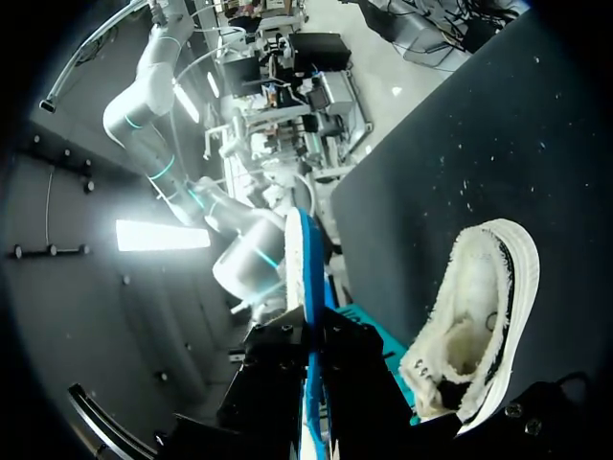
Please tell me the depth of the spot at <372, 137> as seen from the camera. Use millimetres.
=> ~1601 millimetres
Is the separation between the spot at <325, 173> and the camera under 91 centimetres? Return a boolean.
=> False
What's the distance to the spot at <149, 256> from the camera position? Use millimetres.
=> ~2300 millimetres
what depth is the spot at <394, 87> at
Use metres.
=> ~1.041 metres
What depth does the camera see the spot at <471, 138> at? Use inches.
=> ~4.8 inches
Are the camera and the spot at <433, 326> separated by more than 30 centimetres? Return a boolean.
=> False
